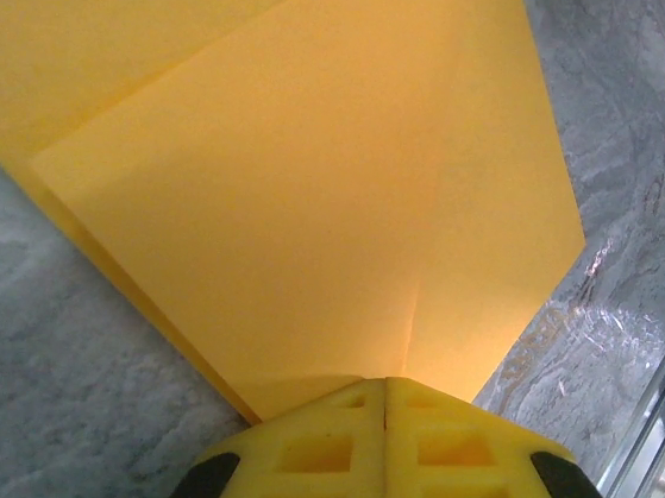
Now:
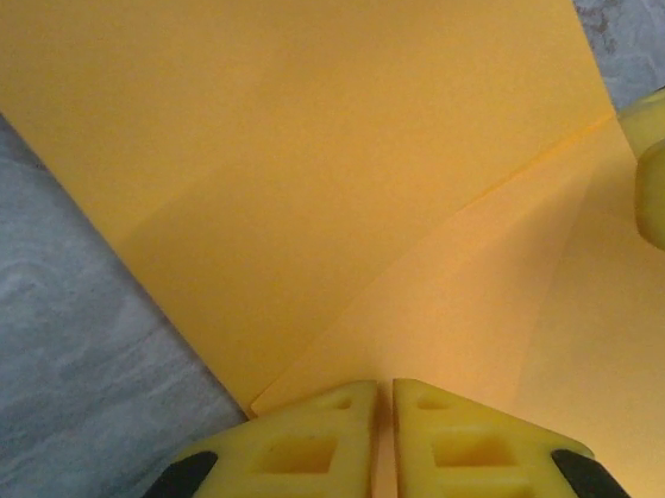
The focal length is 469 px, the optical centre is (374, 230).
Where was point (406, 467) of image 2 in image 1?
on the gripper
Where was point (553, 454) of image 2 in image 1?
on the gripper
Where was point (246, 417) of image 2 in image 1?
on the gripper
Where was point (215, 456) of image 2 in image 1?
on the gripper
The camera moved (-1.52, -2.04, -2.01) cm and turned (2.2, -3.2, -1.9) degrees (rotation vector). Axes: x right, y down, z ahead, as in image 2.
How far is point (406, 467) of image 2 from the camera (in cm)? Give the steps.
In image 1: it moves with the camera, so can't triangulate
Estimated depth ≈ 6.0 cm
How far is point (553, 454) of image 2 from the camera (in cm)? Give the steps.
In image 1: it moves with the camera, so can't triangulate
Estimated depth ≈ 6.2 cm
